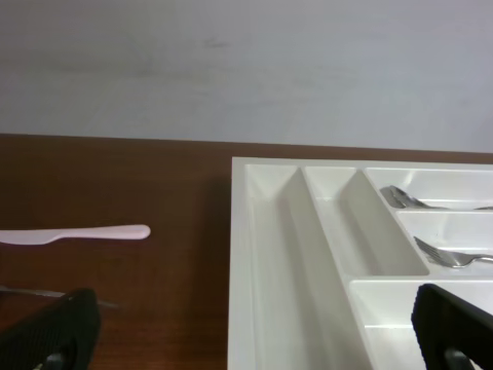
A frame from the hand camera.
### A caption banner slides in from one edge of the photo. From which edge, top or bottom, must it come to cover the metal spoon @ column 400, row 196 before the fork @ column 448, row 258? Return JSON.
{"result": "top"}

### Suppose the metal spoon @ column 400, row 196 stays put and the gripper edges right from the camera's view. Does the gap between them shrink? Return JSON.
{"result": "yes"}

